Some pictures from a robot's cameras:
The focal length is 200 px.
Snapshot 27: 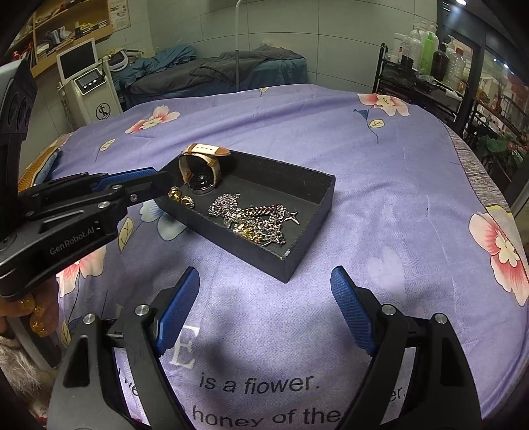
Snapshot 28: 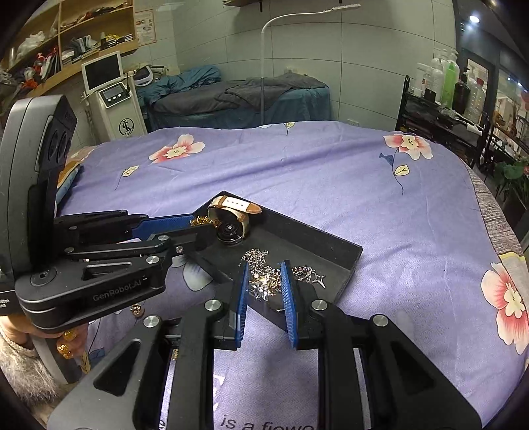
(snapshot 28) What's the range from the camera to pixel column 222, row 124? It's 101.5 centimeters away.
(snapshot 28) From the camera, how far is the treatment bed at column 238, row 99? 86.1 centimeters from the camera.
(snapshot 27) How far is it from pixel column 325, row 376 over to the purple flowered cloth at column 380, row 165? I'd say 24.8 centimeters.
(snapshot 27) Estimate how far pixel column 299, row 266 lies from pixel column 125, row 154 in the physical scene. Approximately 37.2 centimeters.
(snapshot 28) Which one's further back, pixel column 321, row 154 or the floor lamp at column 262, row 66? The floor lamp at column 262, row 66 is the farther one.
